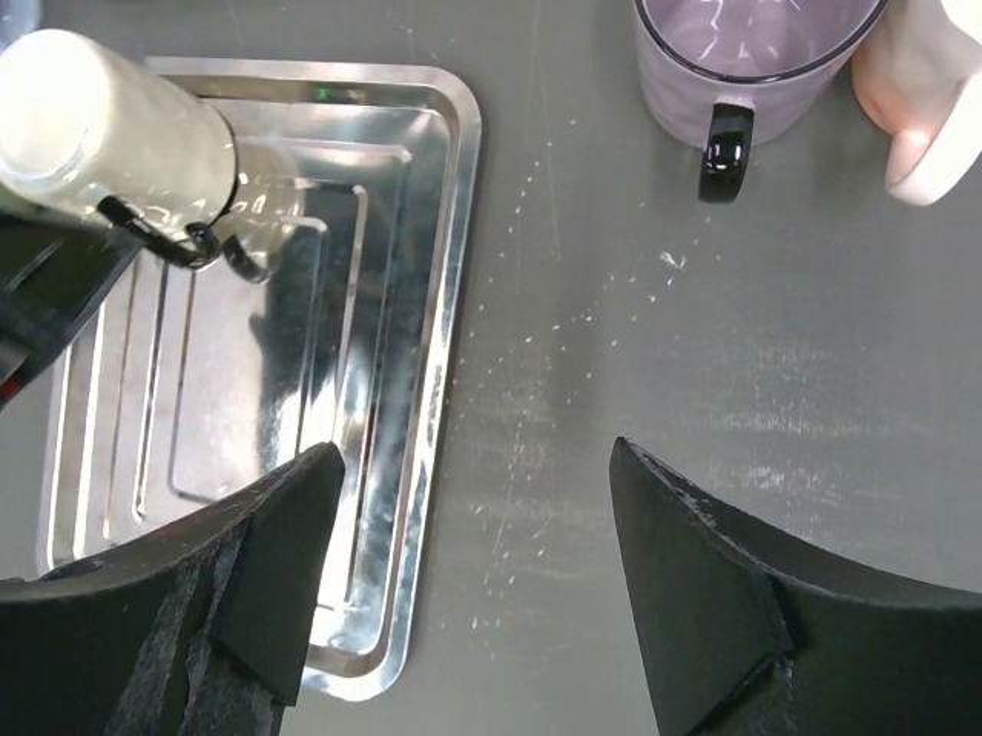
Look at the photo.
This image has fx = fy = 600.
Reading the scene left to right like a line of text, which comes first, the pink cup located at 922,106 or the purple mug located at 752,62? the purple mug
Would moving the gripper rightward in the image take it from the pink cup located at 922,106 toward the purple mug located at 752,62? no
